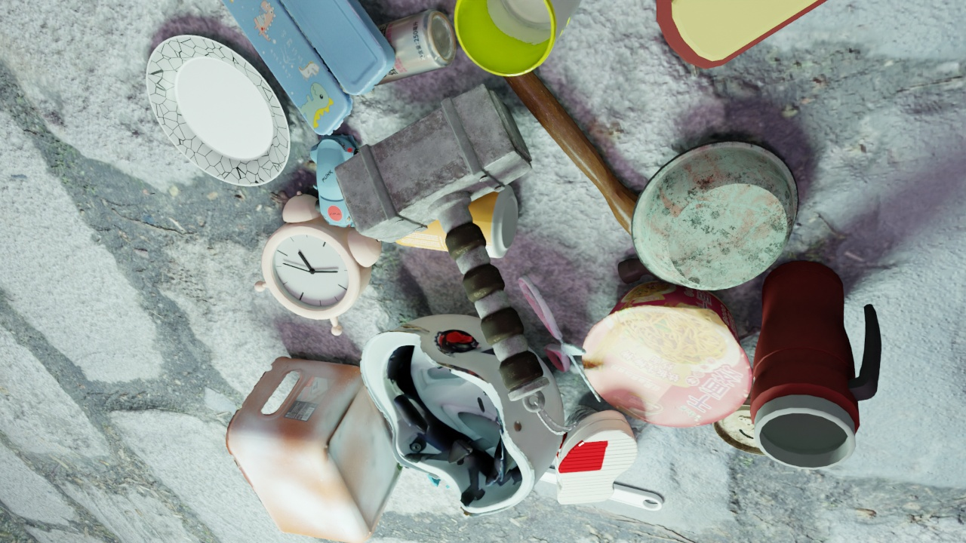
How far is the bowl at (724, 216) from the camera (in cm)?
64.3
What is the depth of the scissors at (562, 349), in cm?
80.1
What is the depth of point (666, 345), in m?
0.73
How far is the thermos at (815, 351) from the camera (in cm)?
63.1
